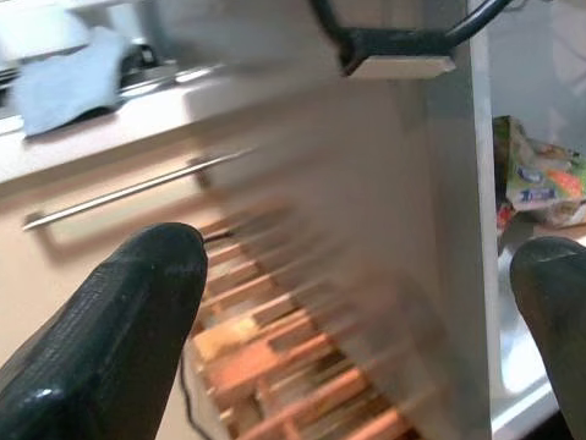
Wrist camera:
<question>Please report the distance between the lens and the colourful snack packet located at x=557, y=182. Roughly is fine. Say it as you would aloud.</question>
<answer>Thirteen inches</answer>
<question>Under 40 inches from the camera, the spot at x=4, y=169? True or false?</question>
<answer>True</answer>
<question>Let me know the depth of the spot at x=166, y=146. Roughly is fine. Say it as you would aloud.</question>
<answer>Twenty-two inches</answer>
